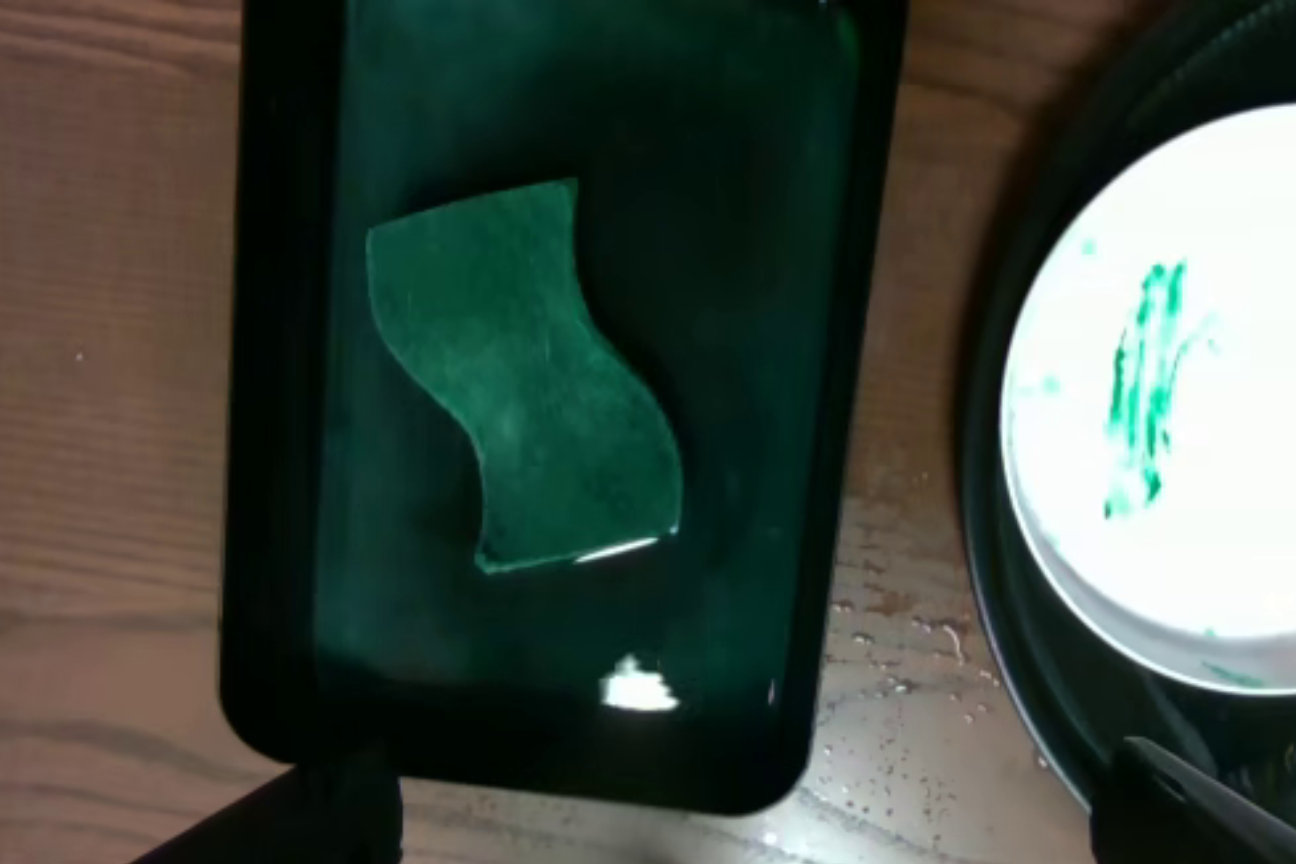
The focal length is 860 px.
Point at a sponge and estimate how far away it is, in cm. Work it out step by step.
Position in the image: (531, 372)
Opposite edges: (455, 201), (593, 557)
Span in the image = sqrt((593 - 455)^2 + (557 - 201)^2) = 382 px
Actual span: about 11.7 cm
Depth = focal length * actual span / span in the image = 860 * 11.7 / 382 = 26.3 cm
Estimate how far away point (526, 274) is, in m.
0.26
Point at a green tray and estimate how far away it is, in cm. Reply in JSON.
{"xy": [807, 398], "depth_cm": 29.6}
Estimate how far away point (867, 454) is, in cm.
29.8
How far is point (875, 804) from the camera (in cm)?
31.4
